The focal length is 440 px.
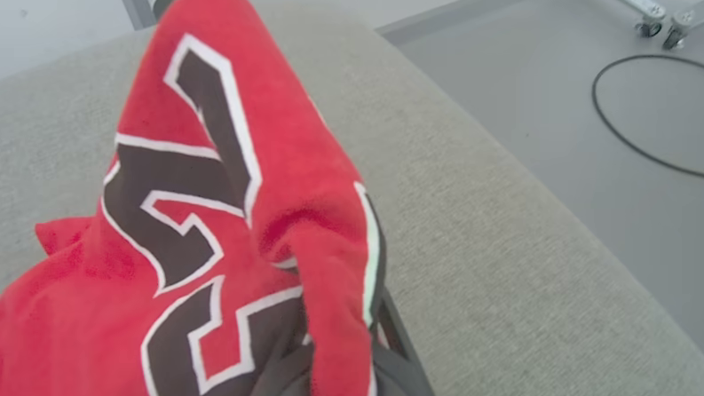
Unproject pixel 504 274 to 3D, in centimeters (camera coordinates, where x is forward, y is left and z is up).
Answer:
(22.5, -7.8, -3.9)

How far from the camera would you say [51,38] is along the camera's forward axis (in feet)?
1.587

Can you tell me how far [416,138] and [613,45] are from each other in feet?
2.385

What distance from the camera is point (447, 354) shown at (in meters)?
0.202

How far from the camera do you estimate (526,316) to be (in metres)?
0.211

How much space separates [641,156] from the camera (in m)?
0.672

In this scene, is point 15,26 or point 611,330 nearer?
point 611,330

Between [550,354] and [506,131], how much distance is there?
569mm

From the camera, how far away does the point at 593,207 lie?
628 mm

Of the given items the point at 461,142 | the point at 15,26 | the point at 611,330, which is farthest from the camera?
the point at 15,26

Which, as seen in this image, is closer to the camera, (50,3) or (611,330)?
(611,330)

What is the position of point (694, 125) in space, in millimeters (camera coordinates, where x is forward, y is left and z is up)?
(701, -541, 114)

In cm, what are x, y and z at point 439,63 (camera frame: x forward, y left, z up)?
(82.3, -16.0, 24.7)

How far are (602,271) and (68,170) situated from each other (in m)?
0.314

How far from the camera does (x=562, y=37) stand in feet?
2.749

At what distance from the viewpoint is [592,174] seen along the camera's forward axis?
0.658 meters

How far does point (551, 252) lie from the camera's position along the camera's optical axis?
231mm

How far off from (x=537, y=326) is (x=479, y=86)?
0.639 metres

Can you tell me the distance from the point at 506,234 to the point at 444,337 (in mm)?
69

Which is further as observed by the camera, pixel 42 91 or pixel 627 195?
pixel 627 195

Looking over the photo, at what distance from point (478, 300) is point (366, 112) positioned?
148 millimetres

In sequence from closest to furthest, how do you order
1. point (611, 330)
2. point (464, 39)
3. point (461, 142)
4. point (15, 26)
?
point (611, 330) < point (461, 142) < point (15, 26) < point (464, 39)

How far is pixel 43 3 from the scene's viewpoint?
0.457 m
